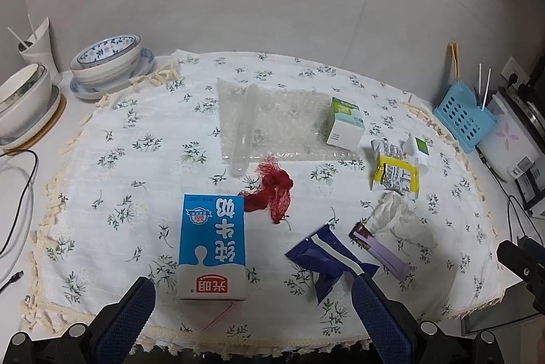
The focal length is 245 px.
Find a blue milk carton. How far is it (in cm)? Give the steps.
Position in the image: (212, 248)
Opposite edges: (179, 247), (245, 248)
Apparent size = √((245 − 179)² + (248 − 247)²) = 66 px
Physical size ≈ 6.5 cm
Distance from the camera = focal length × physical size ÷ apparent size = 245 × 6.5 ÷ 66 = 24.1 cm
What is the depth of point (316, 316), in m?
0.25
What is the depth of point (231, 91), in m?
0.41
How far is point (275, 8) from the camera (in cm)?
37.3
